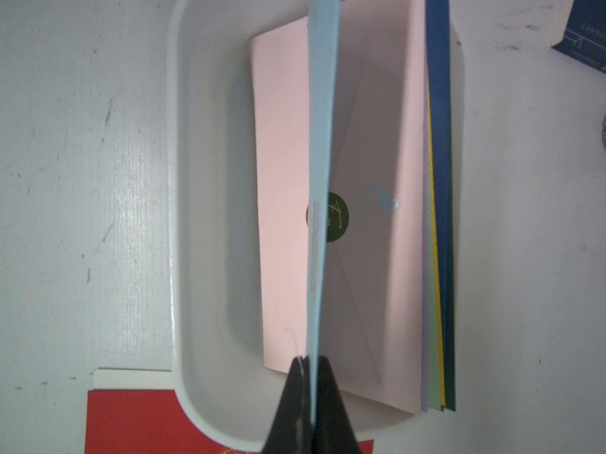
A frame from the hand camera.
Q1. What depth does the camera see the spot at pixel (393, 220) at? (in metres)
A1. 0.144 m.

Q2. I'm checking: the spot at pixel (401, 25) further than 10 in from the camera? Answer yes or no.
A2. No.

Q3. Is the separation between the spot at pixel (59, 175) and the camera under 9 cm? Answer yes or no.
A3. No.

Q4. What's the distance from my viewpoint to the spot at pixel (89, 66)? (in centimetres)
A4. 17.3 cm.

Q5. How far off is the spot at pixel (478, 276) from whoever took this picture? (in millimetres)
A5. 227 mm.

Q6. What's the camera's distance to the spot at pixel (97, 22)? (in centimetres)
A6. 17.2 cm.

